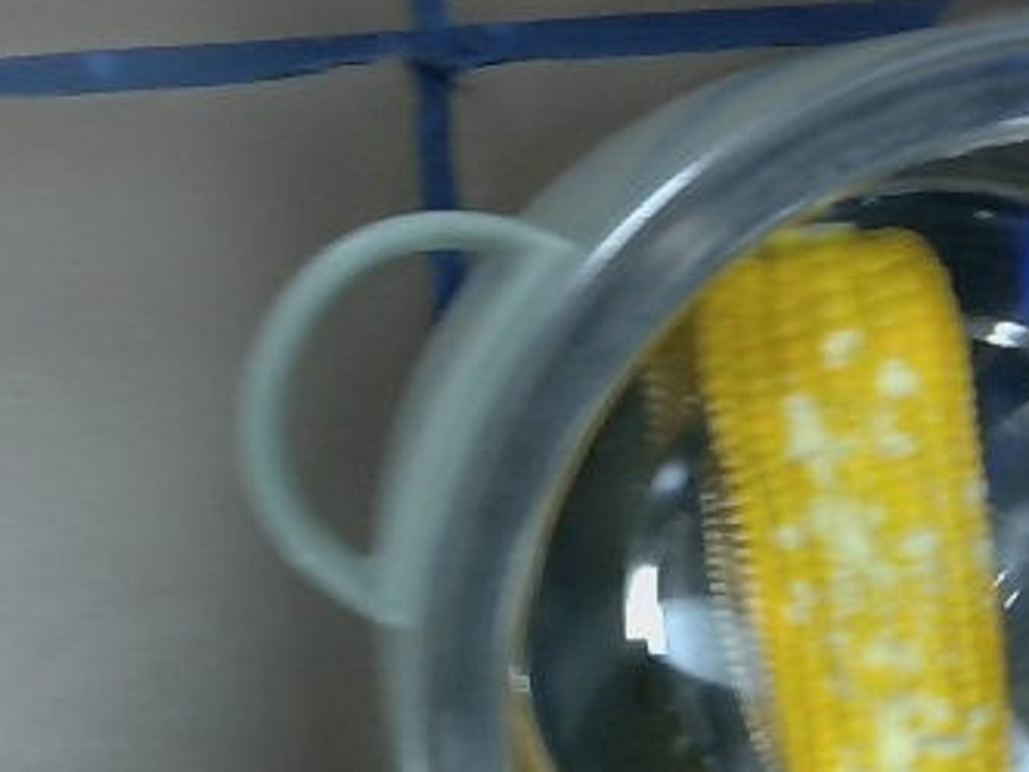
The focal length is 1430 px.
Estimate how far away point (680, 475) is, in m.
0.352
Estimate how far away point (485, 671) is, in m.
0.268
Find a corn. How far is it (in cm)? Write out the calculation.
Location: (832, 339)
Edge pixels: (766, 661), (998, 619)
Apparent span = √((998 - 766)² + (661 - 619)²) = 236 px
Physical span ≈ 5.3 cm
Depth = focal length · physical span / apparent span = 1430 · 5.3 / 236 = 32.1 cm
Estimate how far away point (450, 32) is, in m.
0.369
